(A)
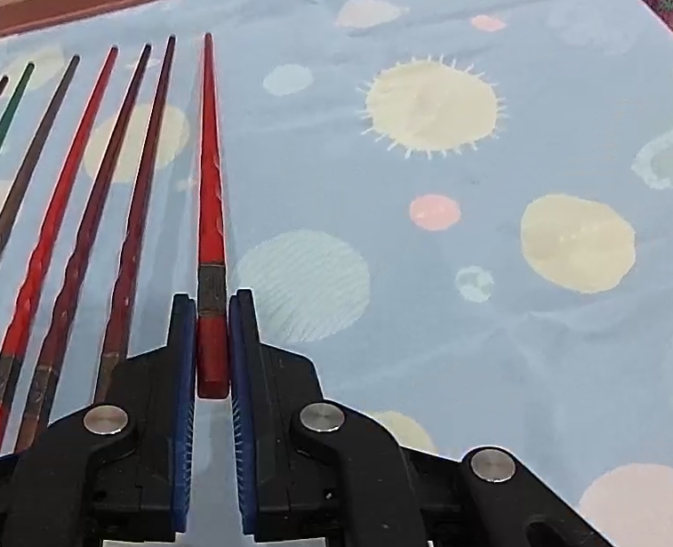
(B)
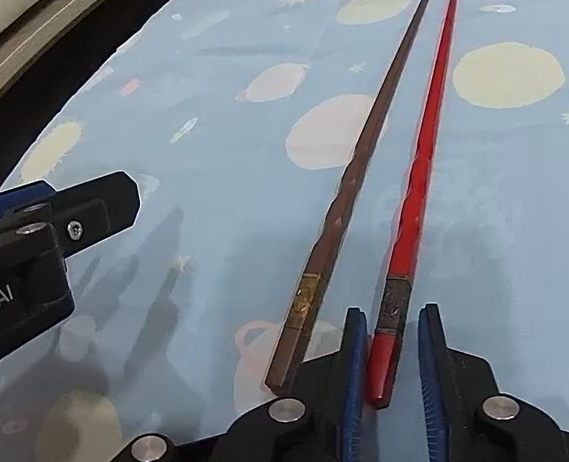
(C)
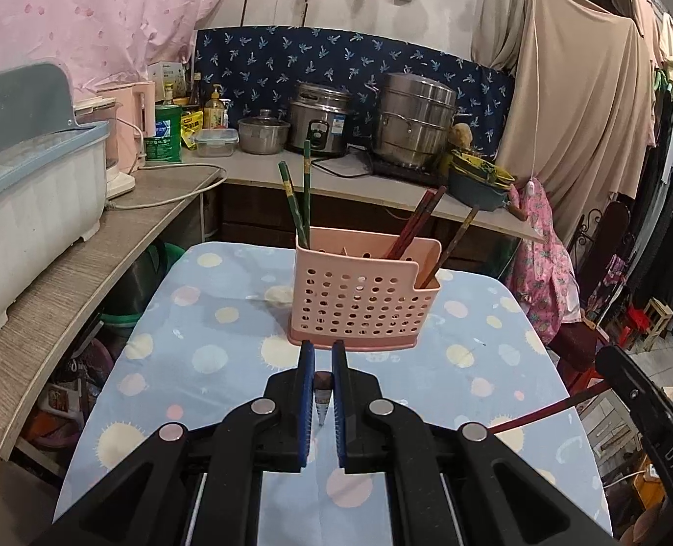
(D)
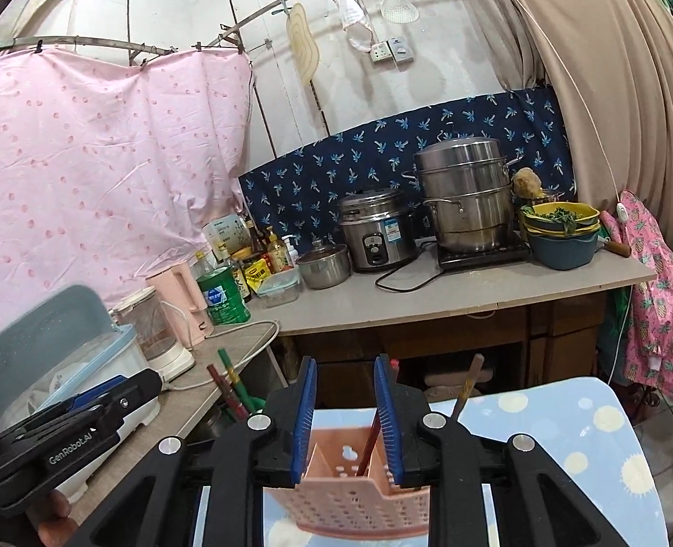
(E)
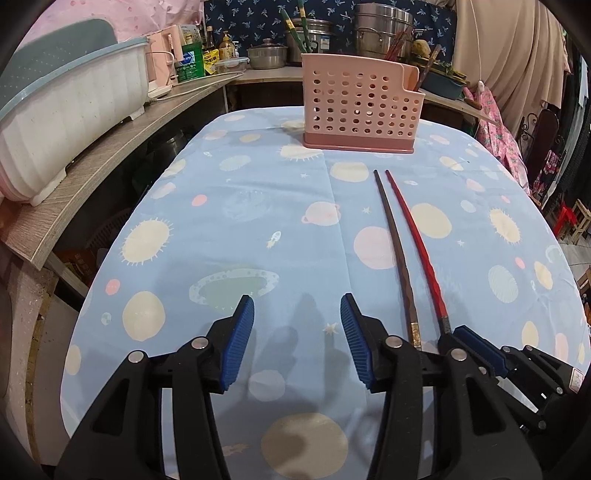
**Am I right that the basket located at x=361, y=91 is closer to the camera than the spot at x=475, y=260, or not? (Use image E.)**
no

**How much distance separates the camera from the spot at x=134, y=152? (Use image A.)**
23.4 centimetres

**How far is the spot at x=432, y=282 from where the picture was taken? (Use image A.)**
18.7 centimetres

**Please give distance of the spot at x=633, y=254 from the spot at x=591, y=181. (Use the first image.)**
3.8 centimetres

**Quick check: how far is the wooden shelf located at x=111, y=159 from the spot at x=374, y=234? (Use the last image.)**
34.9 centimetres

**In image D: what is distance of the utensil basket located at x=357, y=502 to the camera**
21.3 centimetres

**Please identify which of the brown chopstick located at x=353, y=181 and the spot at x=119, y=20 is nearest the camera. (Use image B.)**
the brown chopstick located at x=353, y=181

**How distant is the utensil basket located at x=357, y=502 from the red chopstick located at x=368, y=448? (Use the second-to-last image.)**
5.7 centimetres

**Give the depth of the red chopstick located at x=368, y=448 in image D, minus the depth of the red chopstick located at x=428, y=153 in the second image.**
8.0 centimetres

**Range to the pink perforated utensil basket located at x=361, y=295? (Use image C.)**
34.8 centimetres

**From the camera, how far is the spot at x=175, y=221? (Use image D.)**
97.4 centimetres

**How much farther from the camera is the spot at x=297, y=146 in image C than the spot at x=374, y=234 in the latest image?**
80.1 centimetres

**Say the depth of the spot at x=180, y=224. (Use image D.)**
100.6 centimetres

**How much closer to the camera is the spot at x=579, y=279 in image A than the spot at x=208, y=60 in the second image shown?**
11.1 centimetres

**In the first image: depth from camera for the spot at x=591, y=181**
20.7 centimetres

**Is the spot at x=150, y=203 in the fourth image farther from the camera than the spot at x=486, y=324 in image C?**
yes

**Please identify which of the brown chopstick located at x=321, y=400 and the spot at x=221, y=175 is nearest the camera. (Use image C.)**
the brown chopstick located at x=321, y=400

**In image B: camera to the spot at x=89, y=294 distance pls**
19.4 centimetres

